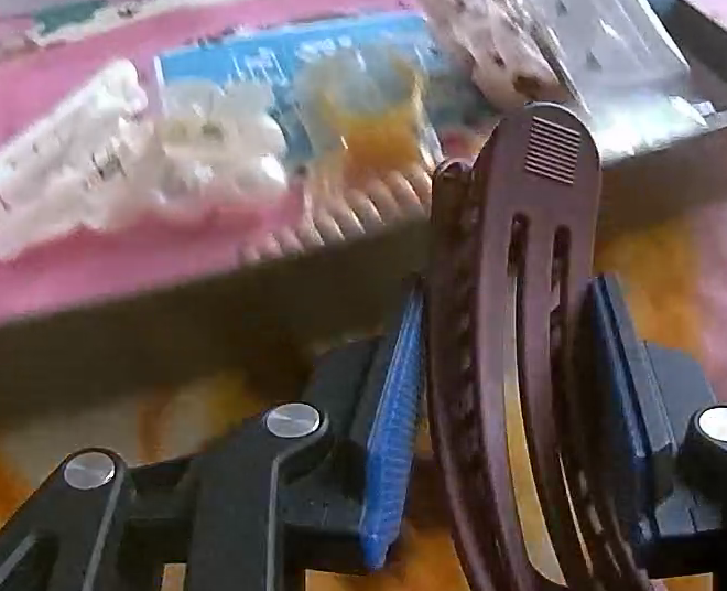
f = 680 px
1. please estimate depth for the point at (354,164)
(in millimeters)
204 mm
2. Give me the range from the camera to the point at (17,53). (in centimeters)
26.7 cm
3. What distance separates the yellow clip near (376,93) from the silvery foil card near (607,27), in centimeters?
8.7 cm
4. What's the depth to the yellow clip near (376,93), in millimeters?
220 mm
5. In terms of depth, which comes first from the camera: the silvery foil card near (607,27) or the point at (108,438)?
the point at (108,438)
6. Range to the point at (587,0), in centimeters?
22.2 cm
